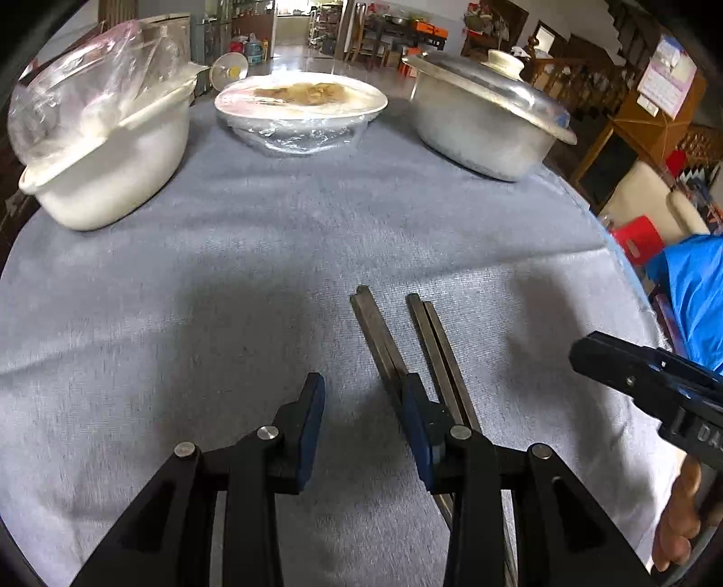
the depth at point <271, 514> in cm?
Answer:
About 5 cm.
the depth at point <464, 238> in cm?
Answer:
About 20 cm.
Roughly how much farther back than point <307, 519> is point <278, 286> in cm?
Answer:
About 5 cm.
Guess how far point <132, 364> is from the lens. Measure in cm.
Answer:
About 11 cm.
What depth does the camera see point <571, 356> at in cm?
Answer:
About 11 cm.
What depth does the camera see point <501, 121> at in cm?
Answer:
About 19 cm.
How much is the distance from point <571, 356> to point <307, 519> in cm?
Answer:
About 15 cm.
